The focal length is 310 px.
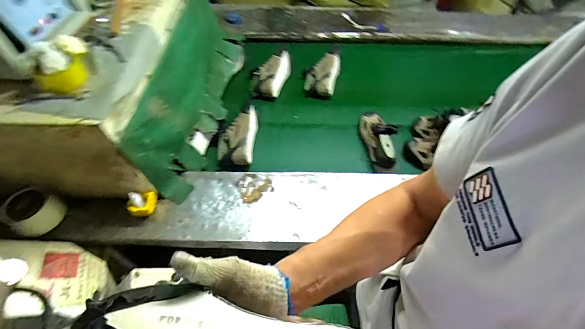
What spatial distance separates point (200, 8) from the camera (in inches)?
46.14

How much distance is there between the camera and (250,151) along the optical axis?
1029 millimetres

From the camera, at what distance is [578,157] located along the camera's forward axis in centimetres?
19.3

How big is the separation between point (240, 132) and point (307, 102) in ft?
1.102

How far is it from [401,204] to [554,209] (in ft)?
0.700

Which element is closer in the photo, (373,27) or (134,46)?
(134,46)

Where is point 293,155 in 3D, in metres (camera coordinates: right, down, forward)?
(0.004, -0.032, 1.092)

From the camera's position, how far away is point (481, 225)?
246mm

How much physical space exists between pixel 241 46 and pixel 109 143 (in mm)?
798

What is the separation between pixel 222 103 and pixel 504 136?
3.378 ft

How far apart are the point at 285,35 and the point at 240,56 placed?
9.38 inches

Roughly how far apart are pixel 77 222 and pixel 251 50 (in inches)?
36.48

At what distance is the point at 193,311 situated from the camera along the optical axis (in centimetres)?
27.4

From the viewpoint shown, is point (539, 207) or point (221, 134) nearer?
point (539, 207)

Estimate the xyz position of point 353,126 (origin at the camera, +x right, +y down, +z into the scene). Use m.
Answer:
(0.237, -0.148, 1.186)

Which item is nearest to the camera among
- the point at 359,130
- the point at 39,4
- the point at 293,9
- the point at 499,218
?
the point at 499,218

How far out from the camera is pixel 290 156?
108.8 centimetres

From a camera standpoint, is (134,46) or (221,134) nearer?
(134,46)

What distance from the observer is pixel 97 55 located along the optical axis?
0.781 meters

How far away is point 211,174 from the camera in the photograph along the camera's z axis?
987 mm

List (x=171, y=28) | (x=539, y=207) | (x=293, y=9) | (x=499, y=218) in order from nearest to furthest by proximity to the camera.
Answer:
(x=539, y=207), (x=499, y=218), (x=171, y=28), (x=293, y=9)

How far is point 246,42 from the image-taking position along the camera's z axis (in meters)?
1.374

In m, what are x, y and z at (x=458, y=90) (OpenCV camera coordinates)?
(0.808, -0.361, 1.463)
